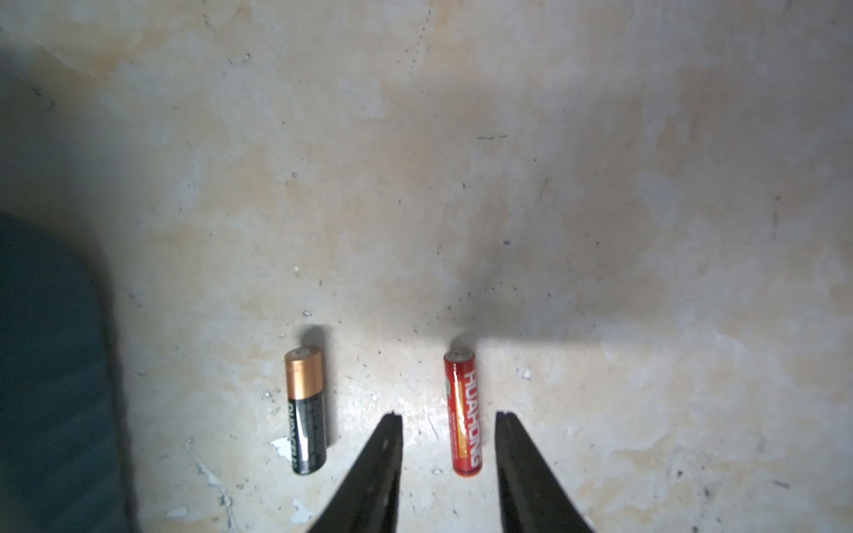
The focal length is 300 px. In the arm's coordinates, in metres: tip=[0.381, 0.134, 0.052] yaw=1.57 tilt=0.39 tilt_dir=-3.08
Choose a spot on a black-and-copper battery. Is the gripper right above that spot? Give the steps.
Black-and-copper battery: at (303, 359)
Going straight down, the gripper lands at: (447, 391)
Gap right in the image ~ -0.059 m
Gap up in the image ~ 0.012 m
Image right, in the arm's axes = (cos(yaw), sin(yaw)) = (cos(1.57), sin(1.57)) = (0.001, 1.000)
Image up, in the arm's axes = (-sin(yaw), cos(yaw)) = (-1.000, 0.001)
Move = gap right * image right + gap up * image up = -0.059 * (0.001, 1.000) + 0.012 * (-1.000, 0.001) = (-0.012, -0.059) m
Target = tip + move = (0.381, 0.134) + (-0.012, -0.059) = (0.369, 0.075) m
Distance to move = sqrt((-0.012)**2 + (-0.059)**2) = 0.060 m
Lined up (within 0.02 m)? 0.060 >= 0.02, so no
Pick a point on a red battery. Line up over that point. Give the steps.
Red battery: at (460, 367)
Going straight down, the gripper lands at: (447, 391)
Gap right in the image ~ 0.005 m
Gap up in the image ~ 0.010 m
Image right, in the arm's axes = (cos(yaw), sin(yaw)) = (cos(1.57), sin(1.57)) = (0.001, 1.000)
Image up, in the arm's axes = (-sin(yaw), cos(yaw)) = (-1.000, 0.001)
Move = gap right * image right + gap up * image up = 0.005 * (0.001, 1.000) + 0.010 * (-1.000, 0.001) = (-0.010, 0.005) m
Target = tip + move = (0.381, 0.134) + (-0.010, 0.005) = (0.371, 0.139) m
Distance to move = sqrt((-0.010)**2 + 0.005**2) = 0.011 m
Lined up before moving (within 0.02 m)? 0.011 < 0.02, so yes
